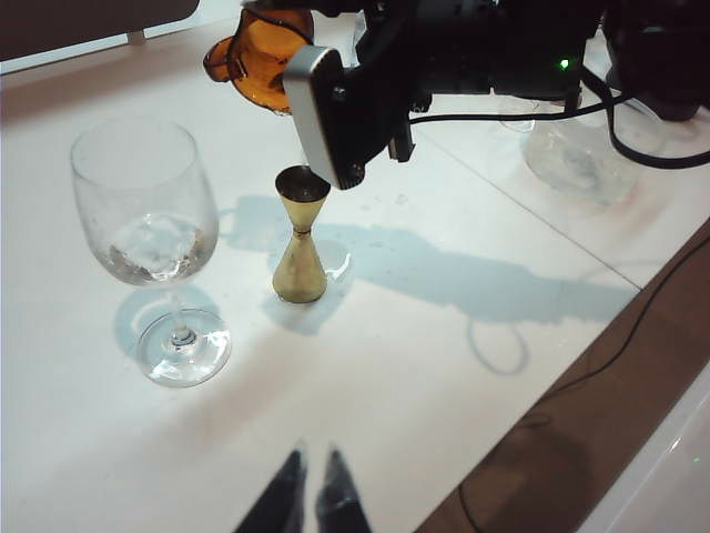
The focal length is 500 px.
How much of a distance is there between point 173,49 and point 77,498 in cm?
60.5

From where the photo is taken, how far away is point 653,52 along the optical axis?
0.252m

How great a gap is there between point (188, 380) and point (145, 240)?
15.9cm

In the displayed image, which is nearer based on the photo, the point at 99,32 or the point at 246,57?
the point at 246,57

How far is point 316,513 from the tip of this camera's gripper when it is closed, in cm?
29.3

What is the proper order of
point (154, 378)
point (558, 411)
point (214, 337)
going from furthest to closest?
1. point (558, 411)
2. point (214, 337)
3. point (154, 378)

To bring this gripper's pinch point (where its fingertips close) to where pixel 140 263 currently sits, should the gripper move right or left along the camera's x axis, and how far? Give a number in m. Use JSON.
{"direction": "left", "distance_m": 0.122}

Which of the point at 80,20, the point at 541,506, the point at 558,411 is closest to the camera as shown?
the point at 80,20

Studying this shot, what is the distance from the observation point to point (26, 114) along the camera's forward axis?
0.587 m

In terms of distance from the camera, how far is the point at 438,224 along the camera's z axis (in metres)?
0.560

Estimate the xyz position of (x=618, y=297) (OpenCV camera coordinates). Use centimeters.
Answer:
(26.3, 3.0, 52.4)

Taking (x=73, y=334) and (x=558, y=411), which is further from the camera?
(x=558, y=411)

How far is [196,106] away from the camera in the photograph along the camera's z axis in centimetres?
64.2

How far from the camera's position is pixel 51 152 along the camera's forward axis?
0.553 metres

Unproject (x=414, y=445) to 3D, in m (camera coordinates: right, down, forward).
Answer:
(0.039, 0.139, 0.395)

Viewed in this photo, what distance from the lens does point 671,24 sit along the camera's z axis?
0.243 m

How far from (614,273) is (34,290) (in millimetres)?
565

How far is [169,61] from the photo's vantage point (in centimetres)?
69.9

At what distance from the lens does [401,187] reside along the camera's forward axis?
0.592 metres

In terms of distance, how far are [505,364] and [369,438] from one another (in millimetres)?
144

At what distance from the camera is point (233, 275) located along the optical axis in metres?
0.477

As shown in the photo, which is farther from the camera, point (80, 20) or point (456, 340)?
point (80, 20)

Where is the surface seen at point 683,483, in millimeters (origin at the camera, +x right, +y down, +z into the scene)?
(245, 165, 386)

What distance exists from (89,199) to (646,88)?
0.300 m

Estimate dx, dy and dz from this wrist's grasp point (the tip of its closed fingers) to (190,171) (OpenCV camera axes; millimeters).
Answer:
(-88, -92, 187)

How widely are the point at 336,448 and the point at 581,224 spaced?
1.279ft

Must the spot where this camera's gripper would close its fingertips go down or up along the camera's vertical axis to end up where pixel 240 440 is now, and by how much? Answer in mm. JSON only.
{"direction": "down", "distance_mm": 92}
